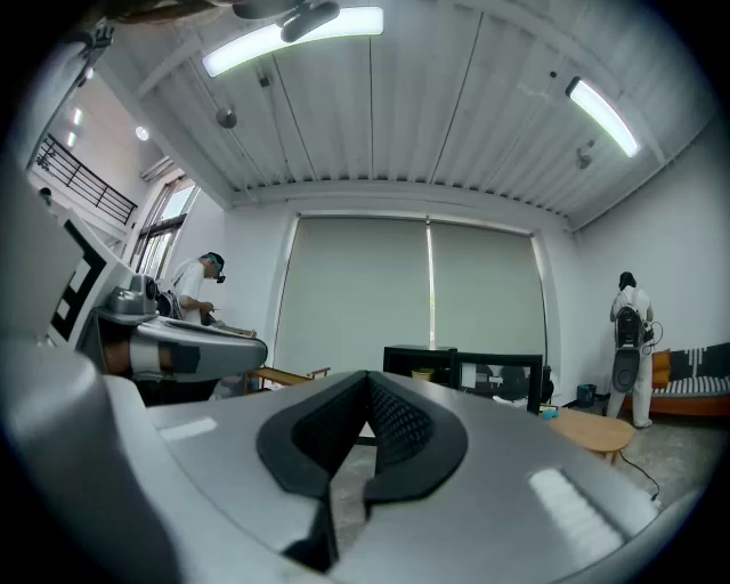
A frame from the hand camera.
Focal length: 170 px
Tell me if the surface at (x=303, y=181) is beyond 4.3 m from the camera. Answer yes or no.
no
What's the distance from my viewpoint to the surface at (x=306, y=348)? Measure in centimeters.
177.3 cm
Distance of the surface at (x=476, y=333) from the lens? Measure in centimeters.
174.5 cm
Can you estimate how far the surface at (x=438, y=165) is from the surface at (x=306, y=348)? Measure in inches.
100.2 in
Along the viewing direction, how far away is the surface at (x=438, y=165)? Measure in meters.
1.645 m
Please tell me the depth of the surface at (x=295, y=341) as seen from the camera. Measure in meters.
1.792 m
